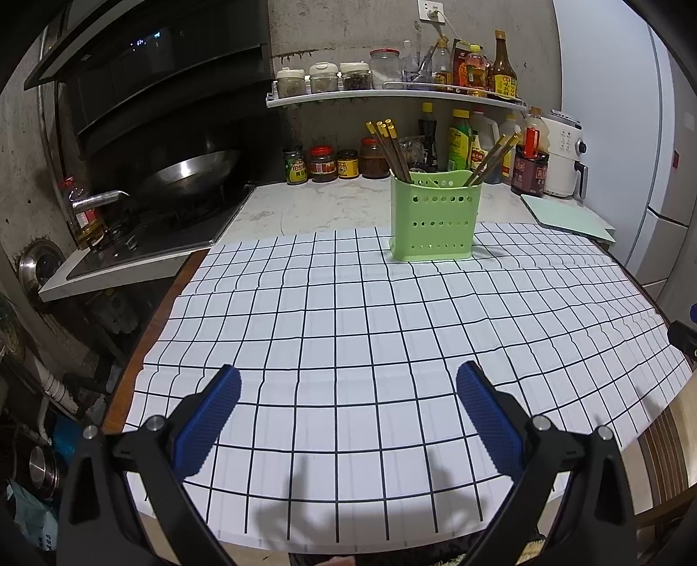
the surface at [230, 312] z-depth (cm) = 35.6
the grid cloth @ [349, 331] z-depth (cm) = 31.8
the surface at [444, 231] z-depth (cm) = 39.1
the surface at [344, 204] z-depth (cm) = 63.4
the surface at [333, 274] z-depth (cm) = 40.6
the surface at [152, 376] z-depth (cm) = 26.7
